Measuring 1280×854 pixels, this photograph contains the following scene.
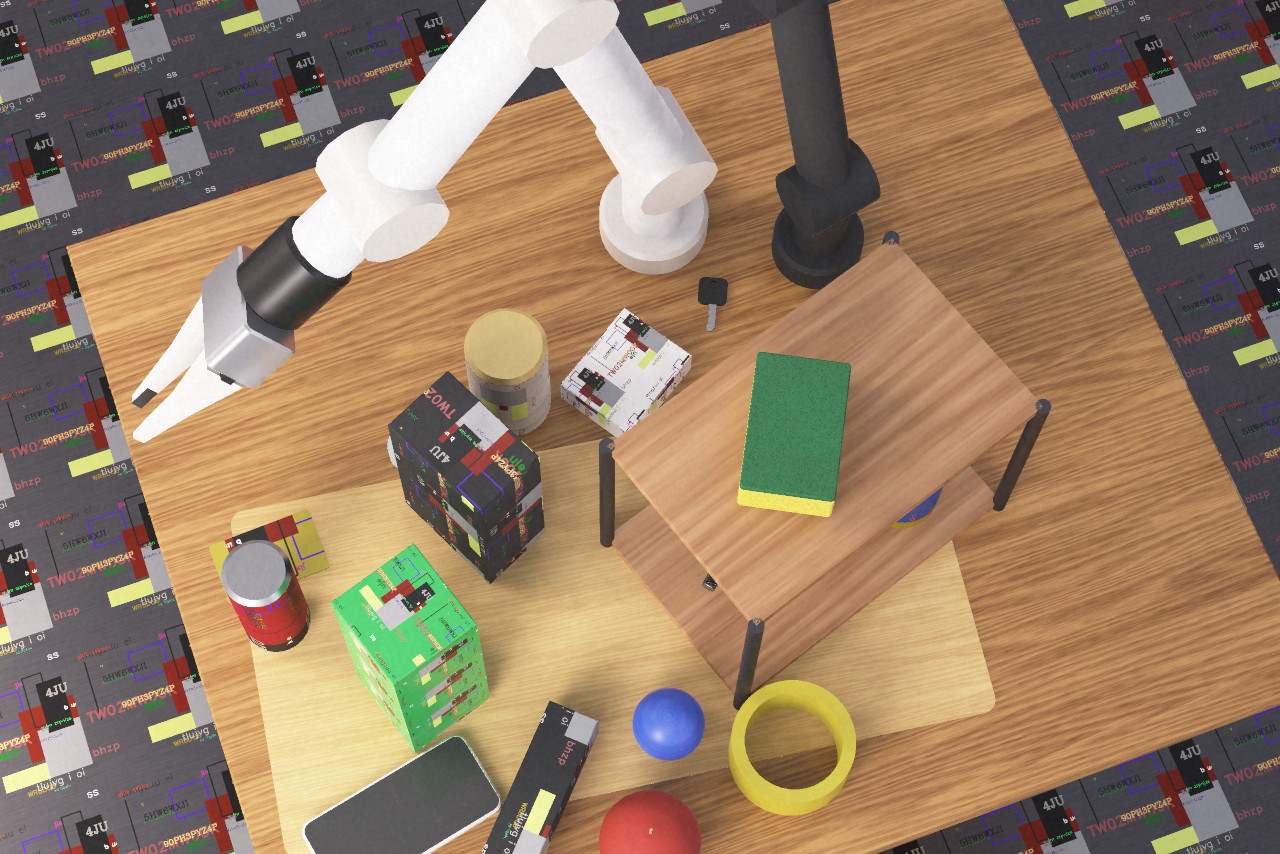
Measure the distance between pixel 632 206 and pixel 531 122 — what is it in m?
0.17

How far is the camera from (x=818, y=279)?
2043 mm

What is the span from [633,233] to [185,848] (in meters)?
0.97

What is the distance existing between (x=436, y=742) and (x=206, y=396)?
0.33 metres

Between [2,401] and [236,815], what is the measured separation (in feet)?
1.85

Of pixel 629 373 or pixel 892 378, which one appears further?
pixel 629 373

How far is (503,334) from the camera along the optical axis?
1.92m

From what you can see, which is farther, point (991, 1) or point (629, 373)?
point (991, 1)

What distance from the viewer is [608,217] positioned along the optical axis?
6.723 ft

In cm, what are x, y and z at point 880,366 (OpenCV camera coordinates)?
(17.8, -4.5, 180.1)

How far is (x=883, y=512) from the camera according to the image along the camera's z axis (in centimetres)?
176.1

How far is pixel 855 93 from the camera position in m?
2.13

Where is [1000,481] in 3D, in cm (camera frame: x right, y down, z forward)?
(28.9, 4.4, 195.1)

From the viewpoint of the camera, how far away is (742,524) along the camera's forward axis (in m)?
1.76

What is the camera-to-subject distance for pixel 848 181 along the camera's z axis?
76.40 inches

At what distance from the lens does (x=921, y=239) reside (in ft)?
6.84

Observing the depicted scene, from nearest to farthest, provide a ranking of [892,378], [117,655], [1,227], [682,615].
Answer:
[892,378] → [682,615] → [117,655] → [1,227]
